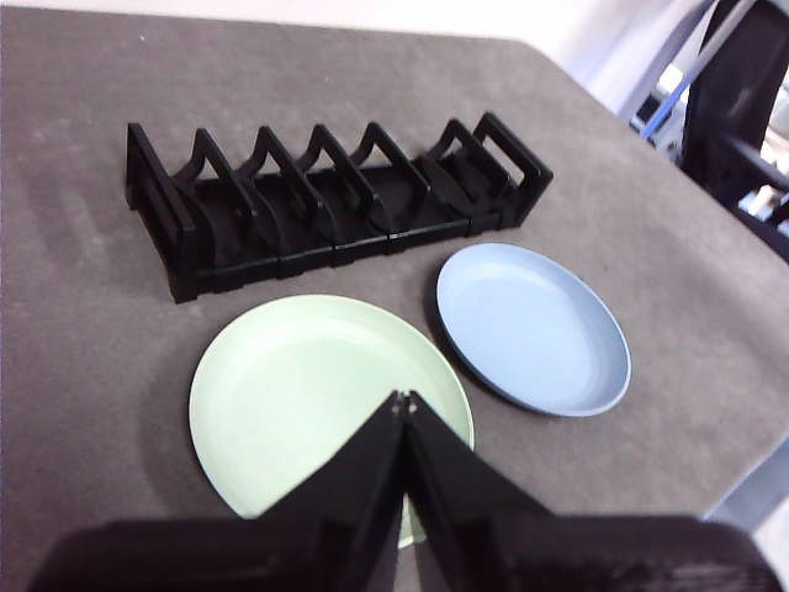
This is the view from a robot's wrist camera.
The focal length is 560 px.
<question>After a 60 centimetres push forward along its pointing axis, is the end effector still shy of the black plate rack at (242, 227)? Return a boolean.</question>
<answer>False</answer>
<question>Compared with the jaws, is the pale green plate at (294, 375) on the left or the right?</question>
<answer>Confirmed: left.</answer>
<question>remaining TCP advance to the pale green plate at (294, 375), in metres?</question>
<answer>About 0.256 metres, forward only.</answer>
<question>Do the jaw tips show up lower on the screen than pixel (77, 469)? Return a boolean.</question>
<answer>False.</answer>
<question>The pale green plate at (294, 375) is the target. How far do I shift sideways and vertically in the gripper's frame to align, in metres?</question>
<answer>To line the gripper up with the pale green plate at (294, 375) in its own frame, it should move 0.082 metres to the left and 0.130 metres down.</answer>
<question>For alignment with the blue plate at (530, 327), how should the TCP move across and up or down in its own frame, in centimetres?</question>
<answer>In the tool frame, pointing the fingers straight at the blue plate at (530, 327) calls for a shift of 12.4 centimetres to the right and 14.8 centimetres down.</answer>
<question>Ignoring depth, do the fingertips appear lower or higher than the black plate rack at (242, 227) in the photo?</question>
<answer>In the photo, the fingertips appear lower than the black plate rack at (242, 227).</answer>
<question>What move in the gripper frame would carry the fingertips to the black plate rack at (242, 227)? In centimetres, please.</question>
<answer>The gripper should go 12.3 centimetres to the left, 2.8 centimetres down and 30.3 centimetres forward.</answer>
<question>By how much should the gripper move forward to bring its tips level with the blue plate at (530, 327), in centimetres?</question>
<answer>The blue plate at (530, 327): 38.7 centimetres.</answer>
